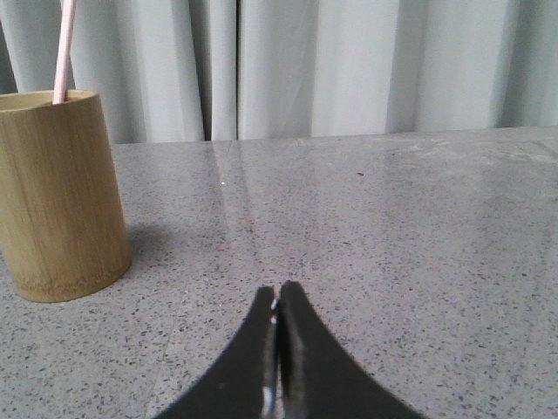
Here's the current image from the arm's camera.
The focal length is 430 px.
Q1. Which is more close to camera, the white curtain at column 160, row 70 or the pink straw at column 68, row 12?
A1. The pink straw

